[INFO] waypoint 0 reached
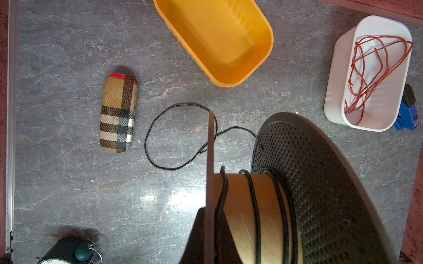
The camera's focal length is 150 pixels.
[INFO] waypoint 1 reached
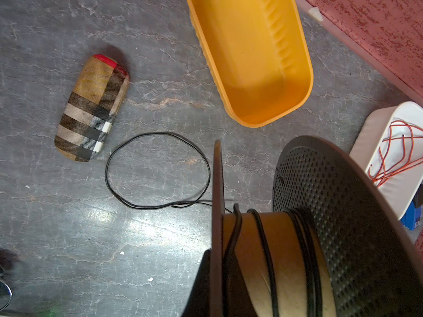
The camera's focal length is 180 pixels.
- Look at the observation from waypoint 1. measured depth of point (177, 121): 33.6 centimetres
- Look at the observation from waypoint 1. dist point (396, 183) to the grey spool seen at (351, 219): 52.4 centimetres
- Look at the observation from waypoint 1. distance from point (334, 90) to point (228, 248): 44.0 centimetres
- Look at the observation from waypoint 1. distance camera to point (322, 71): 37.6 centimetres
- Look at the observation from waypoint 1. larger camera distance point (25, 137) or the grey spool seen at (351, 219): point (25, 137)
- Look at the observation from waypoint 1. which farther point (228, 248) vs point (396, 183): point (396, 183)
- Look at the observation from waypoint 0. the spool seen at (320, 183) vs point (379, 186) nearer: the spool seen at (320, 183)
